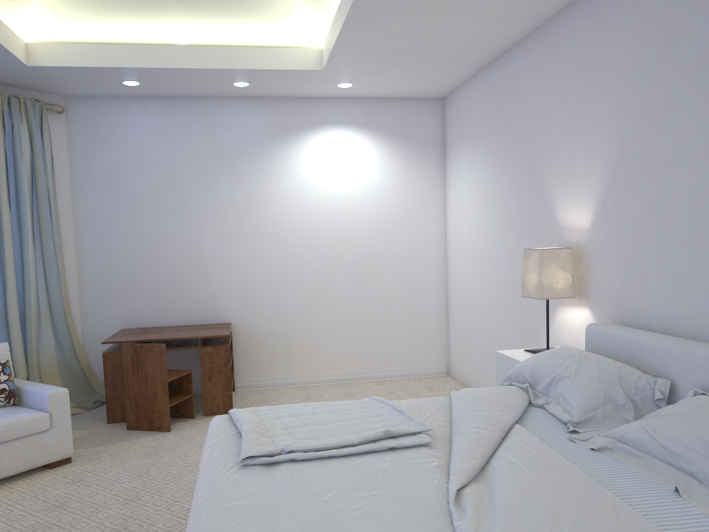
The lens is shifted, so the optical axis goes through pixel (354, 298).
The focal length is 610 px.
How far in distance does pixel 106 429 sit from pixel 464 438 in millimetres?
3079

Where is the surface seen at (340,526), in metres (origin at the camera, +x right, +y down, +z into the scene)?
(-0.04, 0.59, 1.58)

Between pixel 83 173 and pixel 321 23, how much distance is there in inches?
89.7

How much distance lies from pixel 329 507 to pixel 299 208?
3897 millimetres

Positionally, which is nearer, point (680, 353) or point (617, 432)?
point (617, 432)

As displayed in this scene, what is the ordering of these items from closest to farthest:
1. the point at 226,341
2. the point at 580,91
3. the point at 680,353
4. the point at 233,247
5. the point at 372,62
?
the point at 680,353 < the point at 580,91 < the point at 372,62 < the point at 226,341 < the point at 233,247

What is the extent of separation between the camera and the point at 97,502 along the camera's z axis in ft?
10.0

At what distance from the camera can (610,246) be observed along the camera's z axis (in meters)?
3.08

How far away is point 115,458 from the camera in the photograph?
3711 mm

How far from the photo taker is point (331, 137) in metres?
5.32

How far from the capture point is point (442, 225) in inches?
219

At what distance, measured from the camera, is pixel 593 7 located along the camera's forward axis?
312 cm

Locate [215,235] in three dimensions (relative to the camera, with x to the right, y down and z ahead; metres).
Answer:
(-1.18, -0.54, 5.22)

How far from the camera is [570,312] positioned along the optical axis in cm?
349

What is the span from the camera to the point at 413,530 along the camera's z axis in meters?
1.55

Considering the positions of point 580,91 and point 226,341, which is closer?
point 580,91

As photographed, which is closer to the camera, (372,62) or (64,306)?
(372,62)

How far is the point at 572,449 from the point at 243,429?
1.17m

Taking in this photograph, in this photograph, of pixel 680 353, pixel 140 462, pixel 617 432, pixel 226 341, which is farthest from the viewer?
pixel 226 341

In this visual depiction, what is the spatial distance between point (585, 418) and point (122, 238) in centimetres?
403

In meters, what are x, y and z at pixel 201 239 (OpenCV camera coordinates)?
(-1.29, -0.51, 5.20)

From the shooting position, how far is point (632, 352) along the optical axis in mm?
2662

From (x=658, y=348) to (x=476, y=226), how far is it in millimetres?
2480
